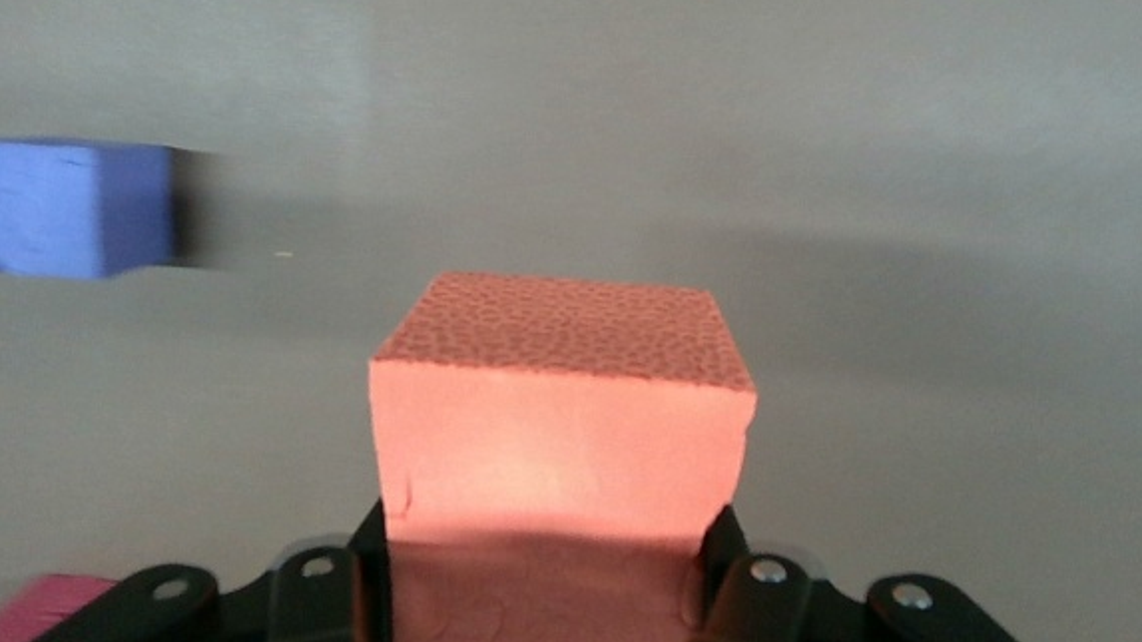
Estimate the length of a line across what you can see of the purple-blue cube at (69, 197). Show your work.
Physical size ≈ 5.9 cm
Edge pixels: (69, 144), (69, 278)
Apparent size = 278 − 144 = 134 px
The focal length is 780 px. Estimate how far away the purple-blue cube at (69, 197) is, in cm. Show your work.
Depth = focal length × physical size ÷ apparent size = 780 × 5.9 ÷ 134 = 34.3 cm
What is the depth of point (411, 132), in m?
0.389
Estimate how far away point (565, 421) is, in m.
0.131
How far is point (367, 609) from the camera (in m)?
0.124
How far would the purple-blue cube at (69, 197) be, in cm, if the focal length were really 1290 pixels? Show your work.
Depth = focal length × physical size ÷ apparent size = 1290 × 5.9 ÷ 134 = 56.8 cm
